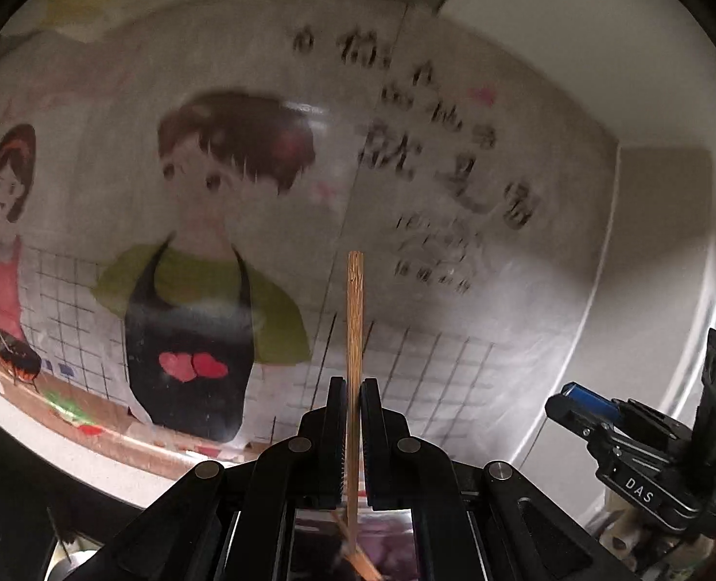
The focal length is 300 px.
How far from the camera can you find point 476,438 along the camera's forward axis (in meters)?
0.399

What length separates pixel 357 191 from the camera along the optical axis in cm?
27.8

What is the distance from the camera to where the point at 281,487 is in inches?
2.35

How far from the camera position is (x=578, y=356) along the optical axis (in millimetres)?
376

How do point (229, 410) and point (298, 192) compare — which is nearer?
point (298, 192)

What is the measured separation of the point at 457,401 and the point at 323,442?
0.340 m

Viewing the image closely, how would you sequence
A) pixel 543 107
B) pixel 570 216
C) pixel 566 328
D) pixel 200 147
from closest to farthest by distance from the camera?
1. pixel 200 147
2. pixel 543 107
3. pixel 570 216
4. pixel 566 328

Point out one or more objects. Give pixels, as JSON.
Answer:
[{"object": "upright wooden chopstick", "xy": [354, 319]}]

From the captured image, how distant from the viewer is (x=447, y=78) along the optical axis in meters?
0.258

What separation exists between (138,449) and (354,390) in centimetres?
41.2

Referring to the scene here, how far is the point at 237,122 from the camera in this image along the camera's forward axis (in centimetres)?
24.0

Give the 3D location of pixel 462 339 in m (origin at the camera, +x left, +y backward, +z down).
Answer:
(-0.126, -0.342, 0.059)

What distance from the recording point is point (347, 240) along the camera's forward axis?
0.288 m

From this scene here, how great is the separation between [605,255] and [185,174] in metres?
0.578

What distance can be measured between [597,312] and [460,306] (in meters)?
0.263

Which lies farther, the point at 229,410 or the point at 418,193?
the point at 229,410

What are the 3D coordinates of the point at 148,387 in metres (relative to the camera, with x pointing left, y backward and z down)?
(0.261, -0.290, 0.117)

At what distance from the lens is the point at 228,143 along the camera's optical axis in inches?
9.59
